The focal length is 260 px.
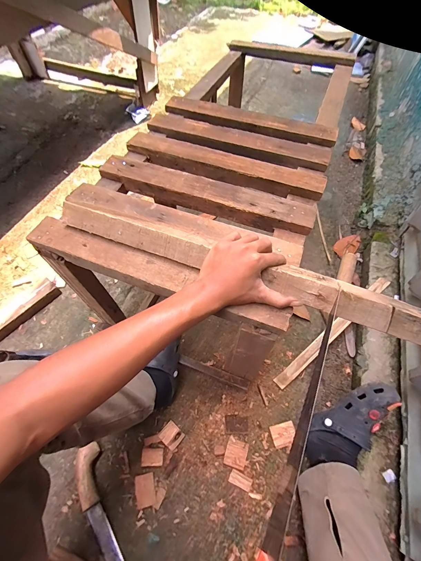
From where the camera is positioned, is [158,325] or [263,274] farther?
[263,274]

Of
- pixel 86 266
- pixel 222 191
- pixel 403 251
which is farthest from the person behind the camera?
pixel 403 251

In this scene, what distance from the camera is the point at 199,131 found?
658 mm

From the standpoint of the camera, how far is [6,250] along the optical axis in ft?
3.253

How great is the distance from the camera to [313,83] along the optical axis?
1.822 meters

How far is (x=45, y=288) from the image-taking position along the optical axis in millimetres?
853

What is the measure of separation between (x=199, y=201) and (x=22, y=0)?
1.061m

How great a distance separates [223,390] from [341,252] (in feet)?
2.177

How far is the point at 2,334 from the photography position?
0.797m

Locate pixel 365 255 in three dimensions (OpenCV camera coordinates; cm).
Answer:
(56.9, -9.3, 96.4)

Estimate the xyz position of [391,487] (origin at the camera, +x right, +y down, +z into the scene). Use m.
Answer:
(0.394, 0.451, 0.572)

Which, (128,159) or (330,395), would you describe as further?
(330,395)

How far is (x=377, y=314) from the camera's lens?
353 mm

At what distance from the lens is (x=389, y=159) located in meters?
1.137

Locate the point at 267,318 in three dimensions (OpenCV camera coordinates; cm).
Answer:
(8.3, 5.6, 38.1)

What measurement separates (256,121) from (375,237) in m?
0.622

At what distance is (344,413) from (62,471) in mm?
687

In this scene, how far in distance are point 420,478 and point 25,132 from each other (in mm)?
2045

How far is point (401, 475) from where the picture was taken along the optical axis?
0.552 m

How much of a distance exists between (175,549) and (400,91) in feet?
6.809

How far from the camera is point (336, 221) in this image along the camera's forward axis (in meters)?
1.092

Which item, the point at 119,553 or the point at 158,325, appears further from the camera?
the point at 119,553

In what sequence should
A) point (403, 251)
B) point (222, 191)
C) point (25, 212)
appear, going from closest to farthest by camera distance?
point (222, 191) → point (403, 251) → point (25, 212)
